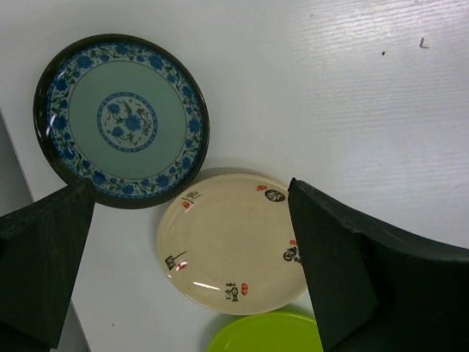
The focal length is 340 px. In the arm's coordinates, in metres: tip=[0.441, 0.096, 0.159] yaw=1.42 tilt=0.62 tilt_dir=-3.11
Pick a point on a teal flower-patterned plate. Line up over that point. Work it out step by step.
Teal flower-patterned plate: pixel (122, 123)
Where the gripper would land: (218, 123)
Offset right in the picture ≈ -0.084 m
Offset up in the picture ≈ -0.001 m
Picture right, in the arm's axes = (cos(yaw), sin(yaw)) = (cos(1.42), sin(1.42)) = (0.150, 0.989)
Picture up, in the arm's axes = (-sin(yaw), cos(yaw)) = (-0.989, 0.150)
Move = offset right × picture right + offset up × picture up = -0.084 × (0.150, 0.989) + (-0.001) × (-0.989, 0.150) = (-0.012, -0.083) m
Goal = tip + move = (0.441, 0.096) + (-0.012, -0.083) = (0.429, 0.013) m
Length of the move = √((-0.012)² + (-0.083)²) = 0.084 m
Lined up before the move (within 0.02 m)? 0.084 ≥ 0.02, so no
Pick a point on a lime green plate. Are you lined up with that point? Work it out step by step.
Lime green plate: pixel (275, 330)
Where the gripper would land: (218, 123)
Offset right in the picture ≈ 0.058 m
Offset up in the picture ≈ -0.223 m
Picture right, in the arm's axes = (cos(yaw), sin(yaw)) = (cos(1.42), sin(1.42)) = (0.150, 0.989)
Picture up, in the arm's axes = (-sin(yaw), cos(yaw)) = (-0.989, 0.150)
Move = offset right × picture right + offset up × picture up = 0.058 × (0.150, 0.989) + (-0.223) × (-0.989, 0.150) = (0.229, 0.024) m
Goal = tip + move = (0.441, 0.096) + (0.229, 0.024) = (0.670, 0.120) m
Length of the move = √(0.229² + 0.024²) = 0.230 m
Lined up (within 0.02 m)? 0.230 ≥ 0.02, so no
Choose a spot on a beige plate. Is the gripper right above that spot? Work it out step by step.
Beige plate: pixel (228, 246)
Where the gripper would land: (218, 123)
Offset right in the picture ≈ 0.008 m
Offset up in the picture ≈ -0.122 m
Picture right, in the arm's axes = (cos(yaw), sin(yaw)) = (cos(1.42), sin(1.42)) = (0.150, 0.989)
Picture up, in the arm's axes = (-sin(yaw), cos(yaw)) = (-0.989, 0.150)
Move = offset right × picture right + offset up × picture up = 0.008 × (0.150, 0.989) + (-0.122) × (-0.989, 0.150) = (0.122, -0.010) m
Goal = tip + move = (0.441, 0.096) + (0.122, -0.010) = (0.563, 0.086) m
Length of the move = √(0.122² + (-0.010)²) = 0.122 m
Lined up (within 0.02 m)? 0.122 ≥ 0.02, so no
